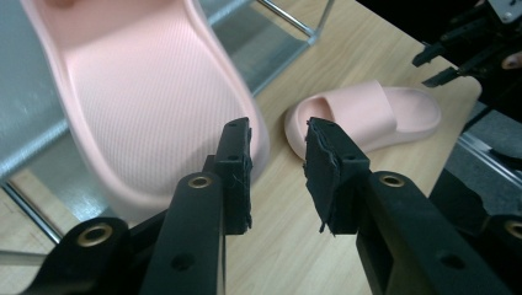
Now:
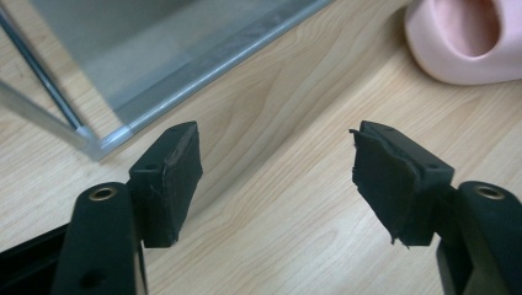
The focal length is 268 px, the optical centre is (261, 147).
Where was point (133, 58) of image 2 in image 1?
[97, 182]
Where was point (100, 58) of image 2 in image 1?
[71, 186]
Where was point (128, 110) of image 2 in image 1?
hidden
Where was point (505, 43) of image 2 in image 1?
hidden
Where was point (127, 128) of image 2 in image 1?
hidden
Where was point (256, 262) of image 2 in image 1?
out of view
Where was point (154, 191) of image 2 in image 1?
on the gripper
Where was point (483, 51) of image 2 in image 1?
hidden
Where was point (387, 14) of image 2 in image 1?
[277, 117]
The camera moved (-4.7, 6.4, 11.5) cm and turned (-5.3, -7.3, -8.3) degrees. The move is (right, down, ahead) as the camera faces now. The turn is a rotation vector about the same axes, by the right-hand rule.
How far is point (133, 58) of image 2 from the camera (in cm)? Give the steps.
In image 1: (97, 182)
Lens distortion: small
Corrected for the turn = (97, 182) rotated by (5.3, 7.3, 8.3) degrees = (140, 136)
Shift in y = 136 − 58 = 78 px
Pixels from centre = 136 − 147 = -11 px
Depth = (focal length × move down − pixels from centre × move ahead) ÷ shift = (268 × 6.4 − (-11) × 11.5) ÷ 78 = (1715.2 − (-126.5)) ÷ 78 = 1841.7 ÷ 78 = 23.6 cm
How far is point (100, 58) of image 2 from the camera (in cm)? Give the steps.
In image 1: (71, 186)
Lens distortion: small
Corrected for the turn = (71, 186) rotated by (5.3, 7.3, 8.3) degrees = (117, 136)
Shift in y = 136 − 58 = 78 px
Pixels from centre = 136 − 147 = -11 px
Depth = (focal length × move down − pixels from centre × move ahead) ÷ shift = (268 × 6.4 − (-11) × 11.5) ÷ 78 = (1715.2 − (-126.5)) ÷ 78 = 1841.7 ÷ 78 = 23.6 cm
